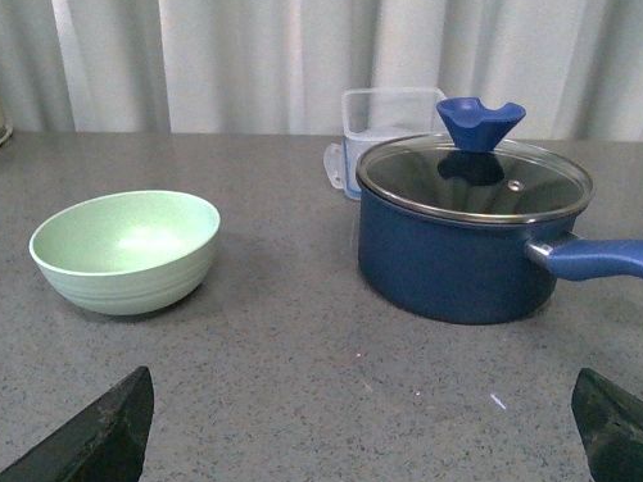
Q1. For this image, determine the depth of point (256,412).
A1. 28.7 cm

Q2. For this image, determine the depth of point (638,440).
A2. 8.1 cm

Q3. For this image, determine the depth of point (135,80).
A3. 76.0 cm

Q4. For this image, determine the depth of point (426,310).
A4. 36.4 cm

Q5. For this image, determine the depth of point (96,214).
A5. 40.2 cm

Q6. For this image, determine the depth of point (385,223).
A6. 35.7 cm

Q7. Work out how far point (438,89) is from the camera's viewpoint.
A7. 74.6 cm

